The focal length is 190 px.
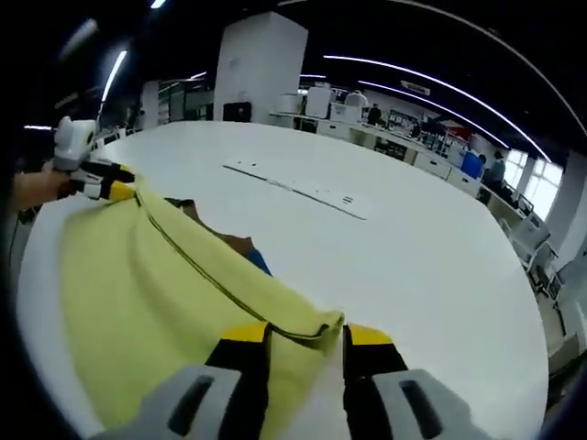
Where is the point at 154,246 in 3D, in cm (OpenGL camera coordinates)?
(-14.1, -1.1, -14.4)

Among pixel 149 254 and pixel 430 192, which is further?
pixel 430 192

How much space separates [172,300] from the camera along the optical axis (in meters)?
0.112

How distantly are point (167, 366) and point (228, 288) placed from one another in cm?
7.5

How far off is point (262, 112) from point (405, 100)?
187.70 inches

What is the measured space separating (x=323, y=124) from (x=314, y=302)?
2206 millimetres

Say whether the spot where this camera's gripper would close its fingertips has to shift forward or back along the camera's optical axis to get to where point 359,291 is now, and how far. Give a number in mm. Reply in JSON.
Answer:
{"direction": "forward", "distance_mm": 31}

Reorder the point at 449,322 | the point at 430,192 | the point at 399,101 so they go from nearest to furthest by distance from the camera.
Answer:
the point at 449,322, the point at 430,192, the point at 399,101

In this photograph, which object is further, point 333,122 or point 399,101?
point 399,101

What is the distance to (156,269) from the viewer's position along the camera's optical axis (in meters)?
0.125

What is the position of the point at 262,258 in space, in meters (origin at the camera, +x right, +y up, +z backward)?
(-0.036, -0.022, -0.170)

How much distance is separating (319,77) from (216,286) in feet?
21.542

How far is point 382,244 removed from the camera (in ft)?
0.715

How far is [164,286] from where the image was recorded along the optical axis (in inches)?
4.61

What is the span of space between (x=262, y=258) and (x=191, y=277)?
0.066m

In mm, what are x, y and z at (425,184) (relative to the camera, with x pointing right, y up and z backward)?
(367, 150, -487)

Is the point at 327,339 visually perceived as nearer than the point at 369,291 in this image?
Yes

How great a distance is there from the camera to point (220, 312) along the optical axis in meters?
0.117

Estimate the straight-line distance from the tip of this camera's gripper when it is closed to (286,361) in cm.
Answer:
4.3

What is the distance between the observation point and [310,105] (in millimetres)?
1905

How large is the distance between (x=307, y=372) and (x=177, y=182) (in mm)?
333

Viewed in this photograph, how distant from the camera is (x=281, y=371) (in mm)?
91

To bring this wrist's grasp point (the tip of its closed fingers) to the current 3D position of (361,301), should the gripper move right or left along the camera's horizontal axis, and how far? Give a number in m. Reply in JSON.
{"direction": "right", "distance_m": 0.038}

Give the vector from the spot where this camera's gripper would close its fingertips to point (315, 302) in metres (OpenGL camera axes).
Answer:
(-0.002, 0.002, -0.016)

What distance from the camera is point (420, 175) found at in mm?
571

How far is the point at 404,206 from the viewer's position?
1.048 feet

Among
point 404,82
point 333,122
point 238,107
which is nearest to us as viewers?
point 333,122
